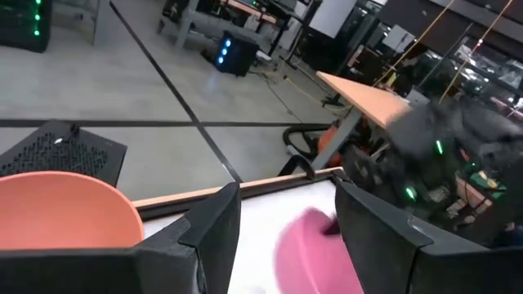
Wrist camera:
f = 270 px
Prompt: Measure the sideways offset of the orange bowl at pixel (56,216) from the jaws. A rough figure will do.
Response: Left 212 mm

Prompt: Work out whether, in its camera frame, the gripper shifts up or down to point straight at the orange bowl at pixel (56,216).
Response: Down

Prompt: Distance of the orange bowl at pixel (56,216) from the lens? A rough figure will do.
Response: 255 mm

